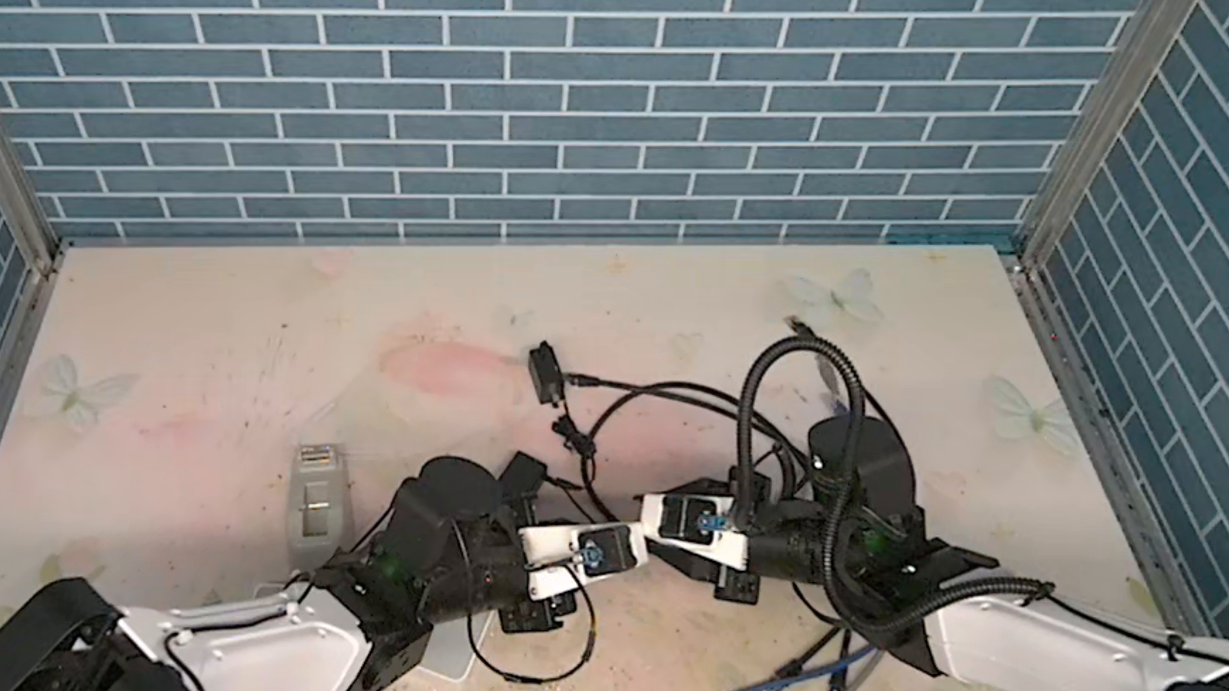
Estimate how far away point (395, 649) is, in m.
0.67
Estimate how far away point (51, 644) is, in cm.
48.1
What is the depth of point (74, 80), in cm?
109.8
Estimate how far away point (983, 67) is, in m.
1.09
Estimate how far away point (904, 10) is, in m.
1.04
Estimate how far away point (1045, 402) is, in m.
1.11
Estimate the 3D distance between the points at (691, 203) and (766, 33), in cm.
23.5
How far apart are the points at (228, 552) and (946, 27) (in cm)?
88.3
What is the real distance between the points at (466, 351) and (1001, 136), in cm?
64.6
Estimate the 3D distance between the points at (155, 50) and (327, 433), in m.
0.43
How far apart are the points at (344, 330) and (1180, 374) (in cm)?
85.2
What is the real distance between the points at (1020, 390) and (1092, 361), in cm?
13.6
